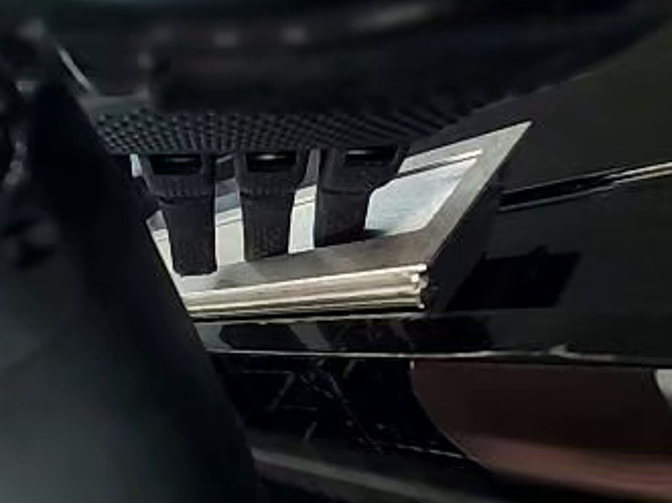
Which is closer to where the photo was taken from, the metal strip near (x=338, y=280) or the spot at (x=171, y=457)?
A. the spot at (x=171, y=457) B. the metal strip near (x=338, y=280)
A.

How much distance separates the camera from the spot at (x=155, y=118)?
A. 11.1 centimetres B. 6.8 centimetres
B.

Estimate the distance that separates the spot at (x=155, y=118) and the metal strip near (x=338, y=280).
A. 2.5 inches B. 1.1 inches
A.

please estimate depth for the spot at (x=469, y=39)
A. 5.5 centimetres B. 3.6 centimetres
A.

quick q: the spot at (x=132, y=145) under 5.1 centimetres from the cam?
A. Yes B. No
B.

